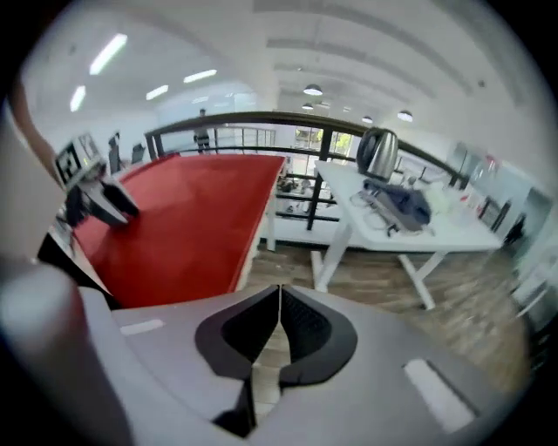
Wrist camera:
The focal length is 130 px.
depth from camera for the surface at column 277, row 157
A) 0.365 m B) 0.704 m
B)
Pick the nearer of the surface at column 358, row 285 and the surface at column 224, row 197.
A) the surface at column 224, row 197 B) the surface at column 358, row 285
A)
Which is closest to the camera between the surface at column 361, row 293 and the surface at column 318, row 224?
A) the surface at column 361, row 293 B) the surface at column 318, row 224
A)
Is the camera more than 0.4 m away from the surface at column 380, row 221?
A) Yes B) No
B)
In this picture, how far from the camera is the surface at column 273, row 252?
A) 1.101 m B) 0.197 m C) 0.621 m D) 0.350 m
A)
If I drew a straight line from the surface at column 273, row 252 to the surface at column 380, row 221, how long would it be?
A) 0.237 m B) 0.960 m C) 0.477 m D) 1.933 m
B)
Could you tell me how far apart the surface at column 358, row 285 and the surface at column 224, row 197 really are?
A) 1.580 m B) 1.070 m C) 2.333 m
B)
